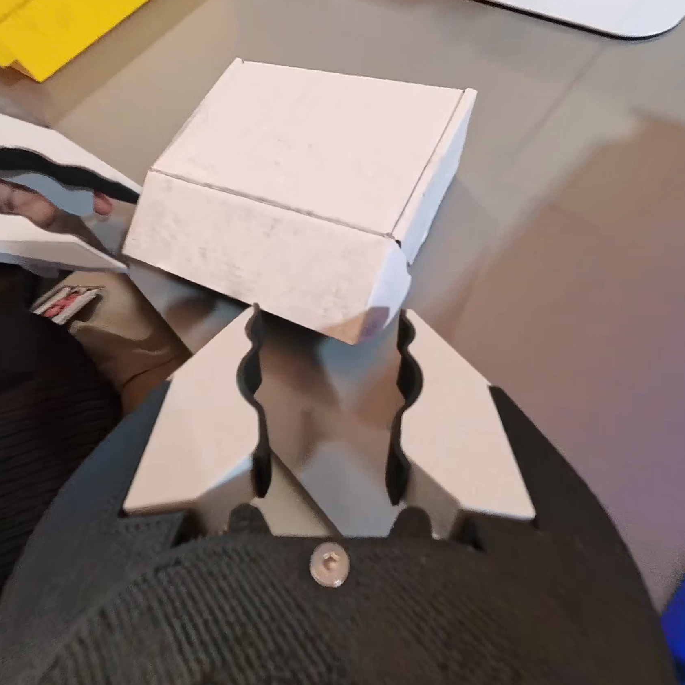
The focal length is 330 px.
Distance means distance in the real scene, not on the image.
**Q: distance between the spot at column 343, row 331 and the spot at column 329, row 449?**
Approximately 6.4cm.

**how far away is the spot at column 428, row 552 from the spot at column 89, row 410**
Approximately 21.4cm.

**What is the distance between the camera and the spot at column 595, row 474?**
Approximately 15.3cm.

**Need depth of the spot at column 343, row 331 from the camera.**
Approximately 15.2cm.

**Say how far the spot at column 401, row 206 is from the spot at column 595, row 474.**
Approximately 15.0cm.

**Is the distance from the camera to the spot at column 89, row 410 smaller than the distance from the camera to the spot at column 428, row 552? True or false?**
False.

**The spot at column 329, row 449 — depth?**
Approximately 17.1cm.

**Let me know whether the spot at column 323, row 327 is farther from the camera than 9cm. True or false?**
True.

